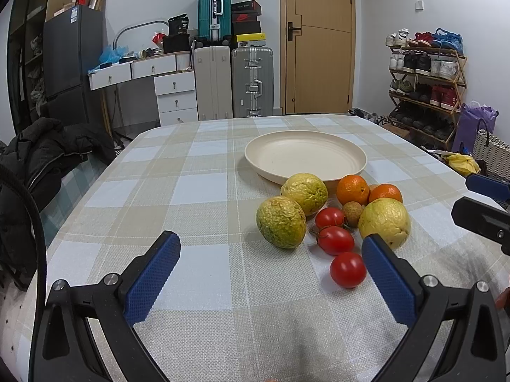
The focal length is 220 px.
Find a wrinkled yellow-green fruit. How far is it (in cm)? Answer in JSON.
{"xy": [280, 219], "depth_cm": 21.7}
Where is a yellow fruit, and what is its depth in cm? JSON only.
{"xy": [384, 217], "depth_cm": 19.0}
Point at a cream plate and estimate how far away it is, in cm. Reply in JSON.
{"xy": [280, 155], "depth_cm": 45.2}
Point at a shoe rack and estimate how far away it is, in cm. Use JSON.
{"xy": [438, 51], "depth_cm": 127.8}
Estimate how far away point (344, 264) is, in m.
0.181
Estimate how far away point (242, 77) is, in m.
2.064
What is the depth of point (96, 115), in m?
1.900
